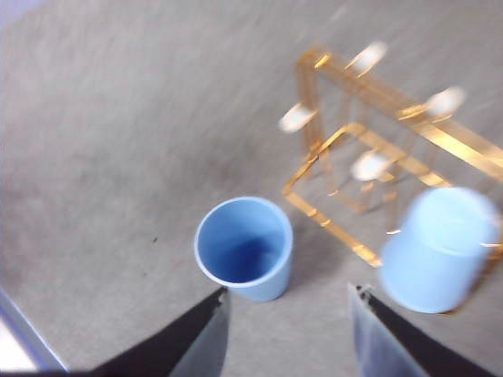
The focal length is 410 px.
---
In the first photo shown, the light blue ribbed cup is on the right.
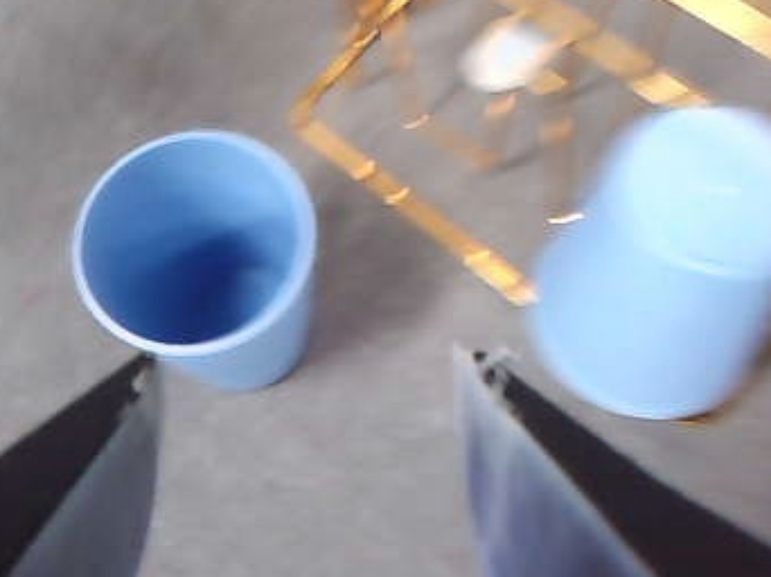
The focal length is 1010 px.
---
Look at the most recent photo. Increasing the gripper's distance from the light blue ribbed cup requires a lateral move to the left.
